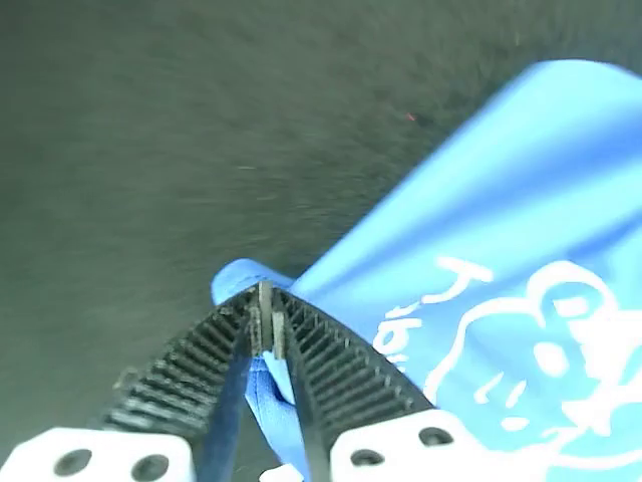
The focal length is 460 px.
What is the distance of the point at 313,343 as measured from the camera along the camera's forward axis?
0.107 metres

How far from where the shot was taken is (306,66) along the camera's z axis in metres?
0.177

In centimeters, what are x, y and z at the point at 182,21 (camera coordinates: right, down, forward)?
(-5.0, -8.2, 17.7)

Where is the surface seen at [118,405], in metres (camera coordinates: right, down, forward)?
(-0.036, 0.032, 0.087)

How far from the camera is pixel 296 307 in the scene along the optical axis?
12.3 centimetres

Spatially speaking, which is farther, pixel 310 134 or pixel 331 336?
pixel 310 134

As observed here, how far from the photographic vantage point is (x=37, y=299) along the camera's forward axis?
21.9 centimetres

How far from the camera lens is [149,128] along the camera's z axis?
0.190 meters

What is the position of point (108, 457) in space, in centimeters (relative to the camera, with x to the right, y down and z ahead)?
(-3.1, 3.4, 7.1)

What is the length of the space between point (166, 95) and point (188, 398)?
0.135 metres

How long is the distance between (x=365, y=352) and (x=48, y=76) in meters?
0.175

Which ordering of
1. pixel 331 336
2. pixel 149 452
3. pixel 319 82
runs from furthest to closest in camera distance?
pixel 319 82
pixel 331 336
pixel 149 452

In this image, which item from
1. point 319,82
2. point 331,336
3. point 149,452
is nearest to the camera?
point 149,452

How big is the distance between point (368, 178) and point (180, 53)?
0.090 m

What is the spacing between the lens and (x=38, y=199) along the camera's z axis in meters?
0.205

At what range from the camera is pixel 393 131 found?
0.609ft

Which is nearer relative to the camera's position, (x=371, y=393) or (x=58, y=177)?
(x=371, y=393)

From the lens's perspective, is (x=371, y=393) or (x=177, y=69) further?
(x=177, y=69)

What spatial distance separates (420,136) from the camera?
0.186m

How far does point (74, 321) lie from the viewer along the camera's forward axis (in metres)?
0.222

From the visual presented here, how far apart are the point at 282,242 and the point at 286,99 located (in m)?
0.062

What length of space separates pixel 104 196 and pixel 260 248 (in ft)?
0.234

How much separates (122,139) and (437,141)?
0.429 feet
